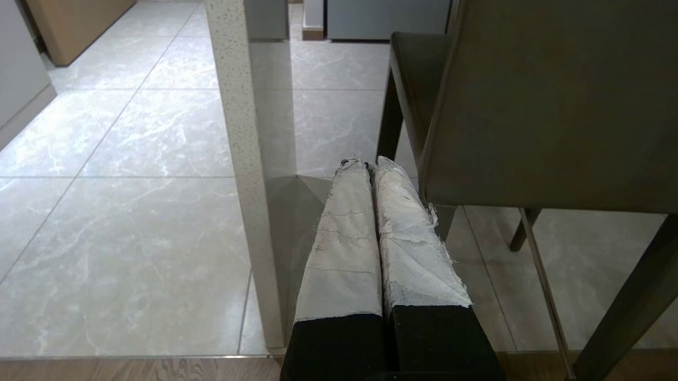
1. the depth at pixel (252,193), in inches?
23.1in.
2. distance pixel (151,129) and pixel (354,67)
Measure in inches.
37.1in.
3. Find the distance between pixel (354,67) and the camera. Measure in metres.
1.935m.
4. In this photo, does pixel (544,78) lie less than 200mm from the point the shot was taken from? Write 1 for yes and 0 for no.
0
